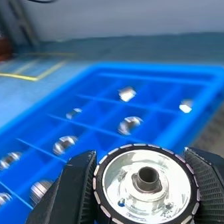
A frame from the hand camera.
distance from camera to the surface at (138, 217)? 2.8 inches
distance from camera to the surface at (96, 134)? 12.7 inches
distance from camera to the surface at (163, 115)? 12.3 inches
distance from camera to the metal rollers near (147, 197)? 3.0 inches
distance from camera to the surface at (52, 162)? 11.6 inches
distance from camera to the surface at (42, 208)? 2.6 inches
what's the real distance the metal rollers near (147, 197) to the surface at (52, 162) 9.2 inches
What is the true 3D distance from the surface at (138, 217) to the surface at (163, 115)? 9.8 inches
